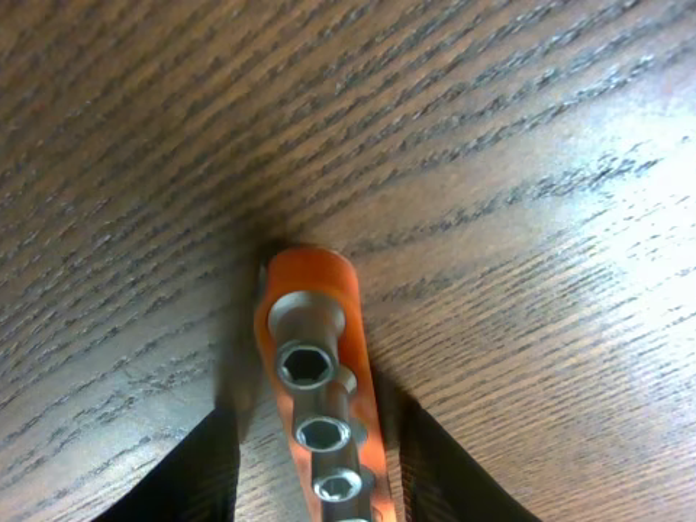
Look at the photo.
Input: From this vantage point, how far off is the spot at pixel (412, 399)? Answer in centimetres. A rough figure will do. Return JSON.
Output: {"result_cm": 9}
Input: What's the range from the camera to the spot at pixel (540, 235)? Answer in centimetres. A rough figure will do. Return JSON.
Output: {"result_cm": 8}
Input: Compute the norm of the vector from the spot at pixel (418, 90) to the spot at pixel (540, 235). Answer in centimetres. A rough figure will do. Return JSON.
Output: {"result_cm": 3}
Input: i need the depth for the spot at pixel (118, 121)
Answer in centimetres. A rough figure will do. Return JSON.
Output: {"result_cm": 6}
